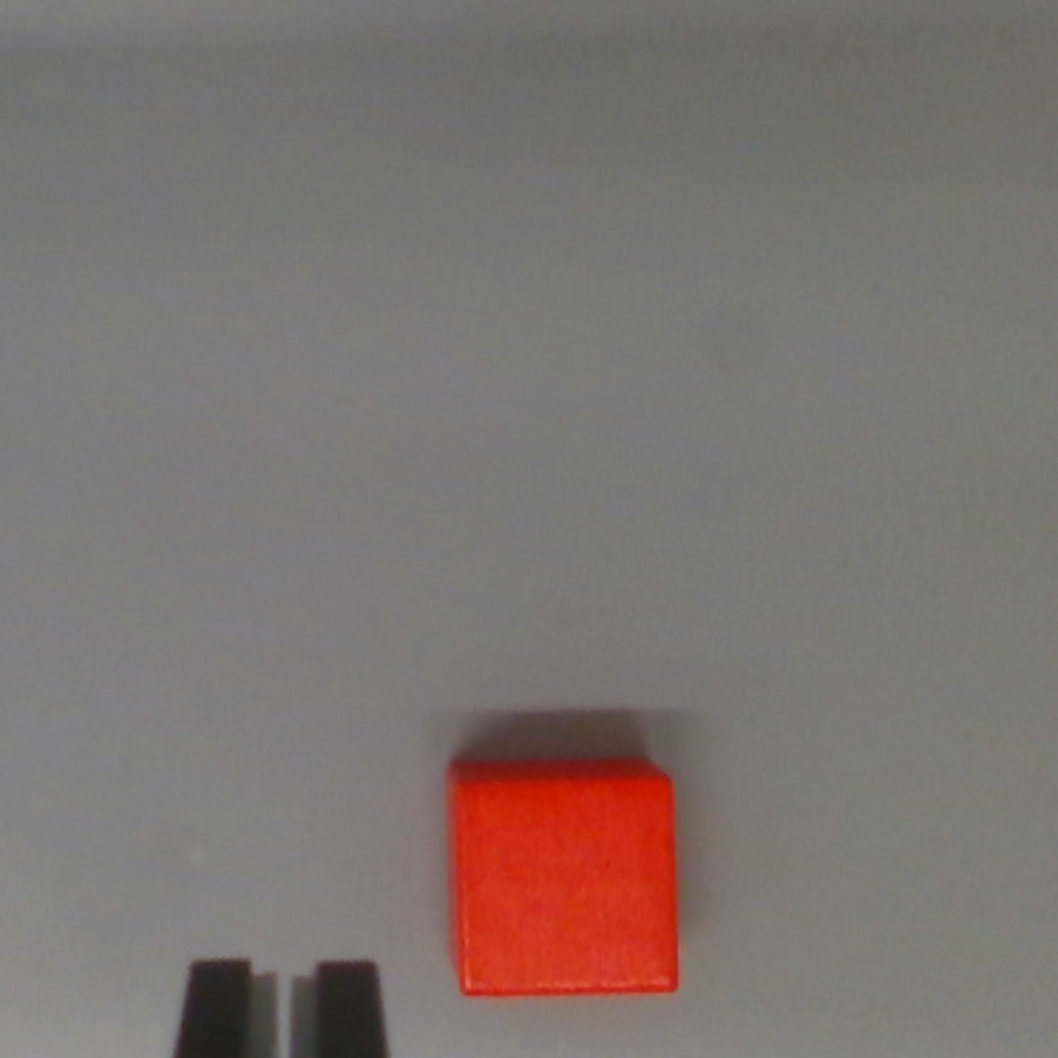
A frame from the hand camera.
### Could you tell me whether the block at (557,841) would fit into a gap 10 cm wide?
1: No
2: Yes
2

### How far is the block at (557,841) from where the picture was taken?
1: 14.0 cm
2: 22.3 cm
3: 8.8 cm
4: 35.3 cm
4

